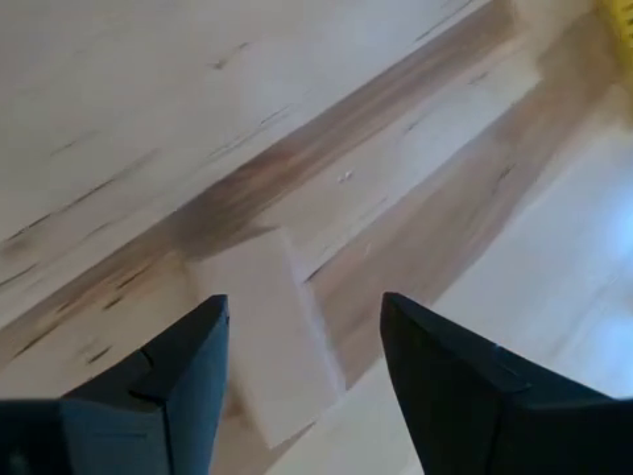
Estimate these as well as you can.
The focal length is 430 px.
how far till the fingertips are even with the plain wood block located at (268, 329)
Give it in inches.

Roughly 1.1 in.

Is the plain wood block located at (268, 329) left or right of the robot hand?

Left, no doubt.

